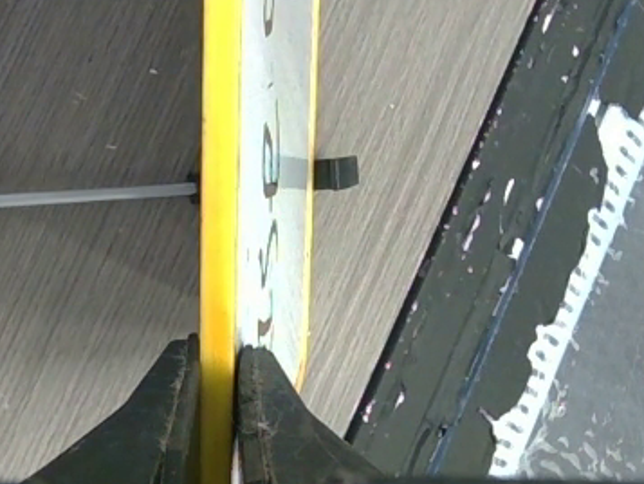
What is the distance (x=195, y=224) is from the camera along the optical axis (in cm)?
32.6

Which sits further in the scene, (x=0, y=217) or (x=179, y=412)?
(x=0, y=217)

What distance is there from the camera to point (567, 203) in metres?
0.466

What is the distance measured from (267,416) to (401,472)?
33.4 centimetres

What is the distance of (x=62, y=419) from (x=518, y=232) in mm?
269

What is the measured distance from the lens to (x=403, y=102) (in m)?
0.387

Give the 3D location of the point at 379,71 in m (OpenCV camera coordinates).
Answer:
(0.026, -0.080, 0.375)

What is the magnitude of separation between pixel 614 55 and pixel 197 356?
411 mm

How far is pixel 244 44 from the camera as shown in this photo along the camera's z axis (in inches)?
4.79

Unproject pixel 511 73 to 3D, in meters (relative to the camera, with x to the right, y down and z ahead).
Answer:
(0.098, -0.089, 0.429)

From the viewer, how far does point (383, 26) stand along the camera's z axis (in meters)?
0.373

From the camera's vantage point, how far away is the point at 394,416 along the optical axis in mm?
409

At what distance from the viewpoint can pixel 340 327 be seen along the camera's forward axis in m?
0.381

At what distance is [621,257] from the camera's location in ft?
1.652

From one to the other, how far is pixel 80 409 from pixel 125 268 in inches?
2.36

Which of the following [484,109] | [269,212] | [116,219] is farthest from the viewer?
[484,109]

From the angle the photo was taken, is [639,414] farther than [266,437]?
Yes

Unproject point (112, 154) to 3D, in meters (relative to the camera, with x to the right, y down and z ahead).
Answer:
(-0.083, -0.034, 0.300)

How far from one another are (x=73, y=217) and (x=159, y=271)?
1.73 inches

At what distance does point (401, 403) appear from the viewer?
412 mm

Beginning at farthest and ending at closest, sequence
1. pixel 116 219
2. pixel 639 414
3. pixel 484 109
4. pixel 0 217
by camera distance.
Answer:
pixel 639 414 > pixel 484 109 > pixel 116 219 > pixel 0 217

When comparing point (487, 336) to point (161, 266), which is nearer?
point (161, 266)

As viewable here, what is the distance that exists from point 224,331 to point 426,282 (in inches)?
11.62
